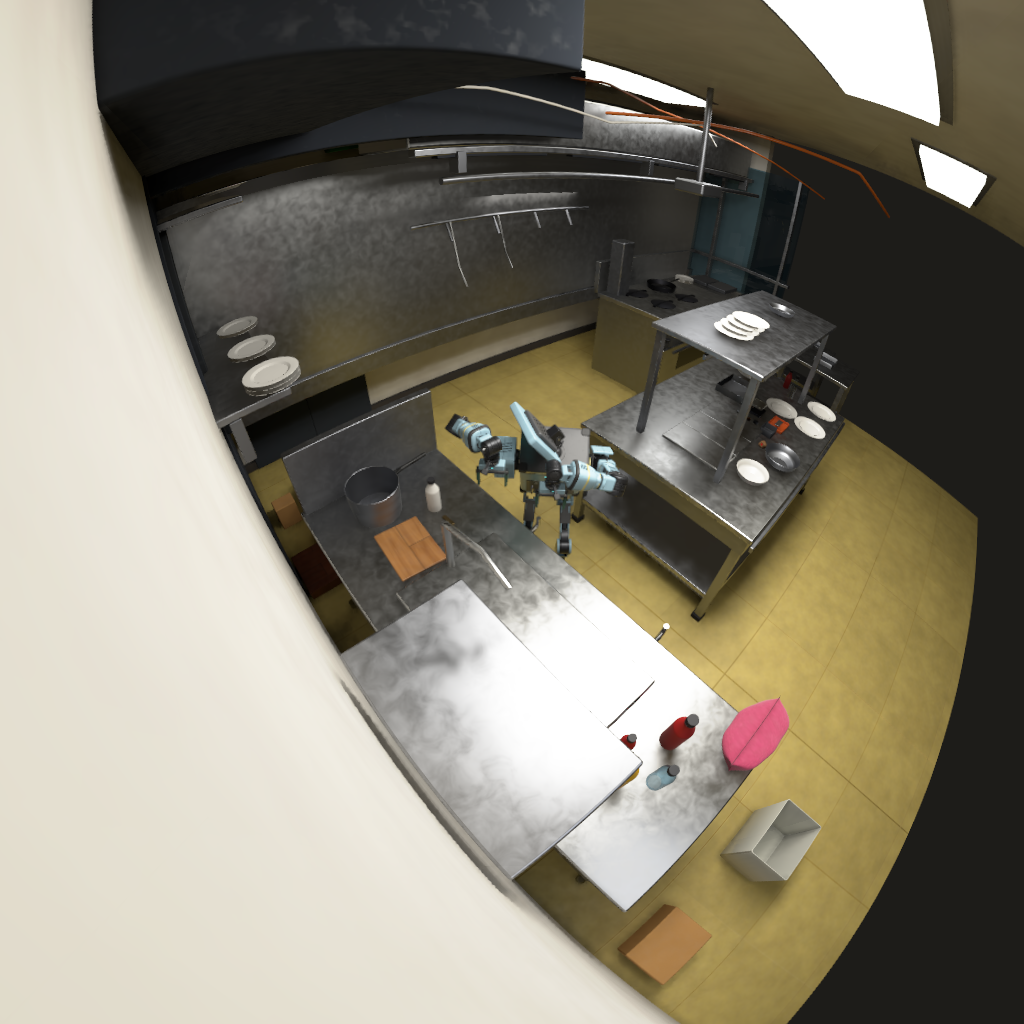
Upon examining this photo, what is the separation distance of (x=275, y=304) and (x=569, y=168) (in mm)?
2800

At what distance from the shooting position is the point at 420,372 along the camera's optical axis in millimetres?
4591

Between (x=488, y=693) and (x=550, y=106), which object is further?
(x=550, y=106)

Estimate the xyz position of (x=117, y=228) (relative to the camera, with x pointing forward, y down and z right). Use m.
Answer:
(0.292, -0.317, -0.441)

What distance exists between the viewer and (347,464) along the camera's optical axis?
2.238 m

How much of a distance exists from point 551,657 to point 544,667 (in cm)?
79.8

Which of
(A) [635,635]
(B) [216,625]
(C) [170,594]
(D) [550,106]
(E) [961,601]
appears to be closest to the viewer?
(C) [170,594]

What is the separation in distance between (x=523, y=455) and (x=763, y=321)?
5.672 feet

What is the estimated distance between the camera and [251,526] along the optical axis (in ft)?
3.038

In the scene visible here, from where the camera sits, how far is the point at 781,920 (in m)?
1.423

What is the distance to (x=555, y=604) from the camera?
6.065 ft

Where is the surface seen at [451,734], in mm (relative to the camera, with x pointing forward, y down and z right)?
(814, 440, -120)

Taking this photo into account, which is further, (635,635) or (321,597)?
(321,597)

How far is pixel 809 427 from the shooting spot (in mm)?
2937

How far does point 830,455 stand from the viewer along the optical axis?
419.0 centimetres

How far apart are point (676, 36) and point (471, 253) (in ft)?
7.932

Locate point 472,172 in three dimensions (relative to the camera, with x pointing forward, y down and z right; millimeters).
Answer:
(2753, -2586, -301)

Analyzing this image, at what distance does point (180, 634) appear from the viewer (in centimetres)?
13.8

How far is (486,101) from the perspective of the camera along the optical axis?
174.2 cm

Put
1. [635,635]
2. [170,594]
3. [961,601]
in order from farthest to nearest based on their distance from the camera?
[961,601], [635,635], [170,594]

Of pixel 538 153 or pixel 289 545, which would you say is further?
pixel 289 545

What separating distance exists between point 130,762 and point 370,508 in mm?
2096

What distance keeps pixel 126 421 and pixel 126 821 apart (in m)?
0.228
